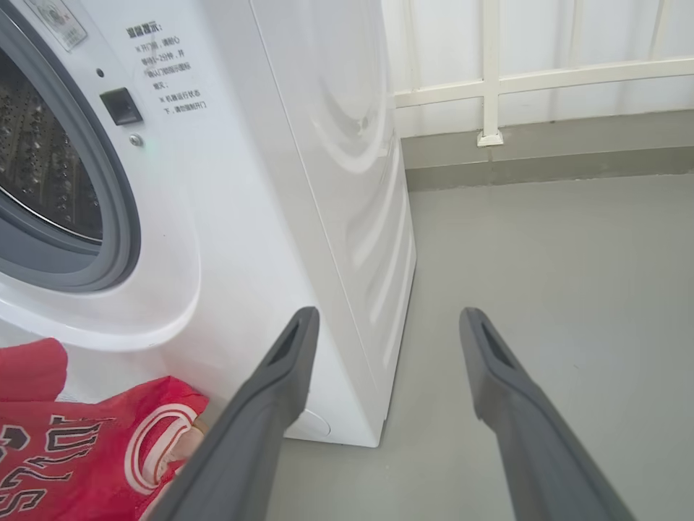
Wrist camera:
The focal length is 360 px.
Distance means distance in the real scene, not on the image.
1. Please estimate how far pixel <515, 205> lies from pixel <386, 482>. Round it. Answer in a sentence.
As the crow flies, pixel <515, 205> to pixel <386, 482> is 66 centimeters.
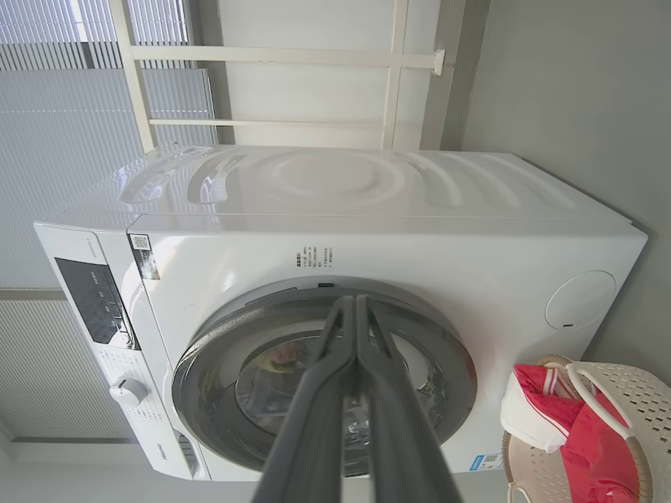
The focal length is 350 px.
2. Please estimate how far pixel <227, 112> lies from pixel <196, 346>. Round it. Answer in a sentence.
As the crow flies, pixel <227, 112> to pixel <196, 346> is 89 centimeters.
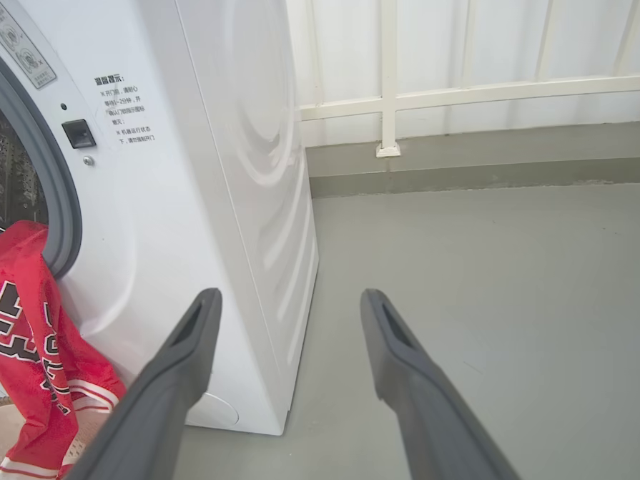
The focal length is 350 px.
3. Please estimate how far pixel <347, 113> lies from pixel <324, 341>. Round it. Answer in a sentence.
As the crow flies, pixel <347, 113> to pixel <324, 341> is 63 centimeters.
